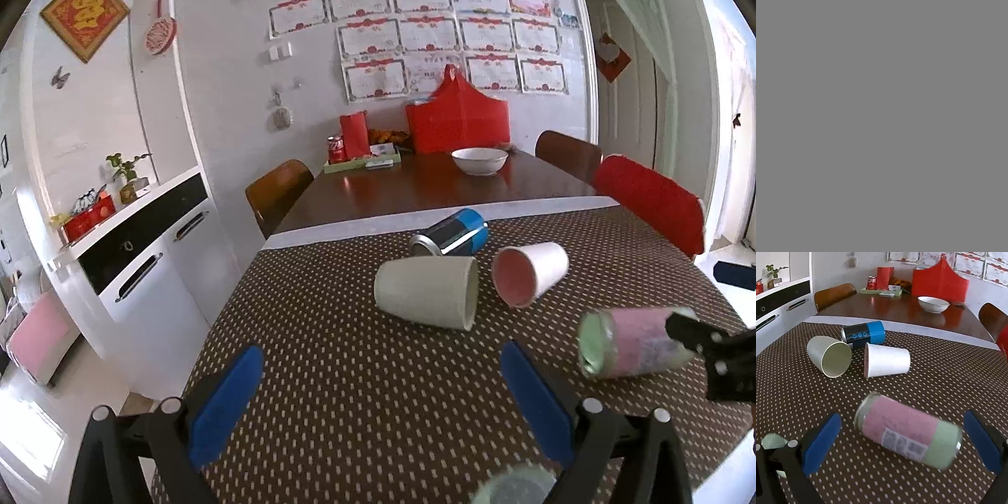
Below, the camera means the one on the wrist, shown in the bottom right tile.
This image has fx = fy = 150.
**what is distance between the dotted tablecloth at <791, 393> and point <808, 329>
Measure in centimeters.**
Approximately 33.1 cm.

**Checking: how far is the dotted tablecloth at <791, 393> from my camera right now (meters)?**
Approximately 0.291 m.

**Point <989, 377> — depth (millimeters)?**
Approximately 332 mm.

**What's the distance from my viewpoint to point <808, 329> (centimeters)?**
Approximately 52.2 cm.

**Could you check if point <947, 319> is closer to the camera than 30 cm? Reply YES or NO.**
NO.

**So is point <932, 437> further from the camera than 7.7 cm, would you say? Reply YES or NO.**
YES.

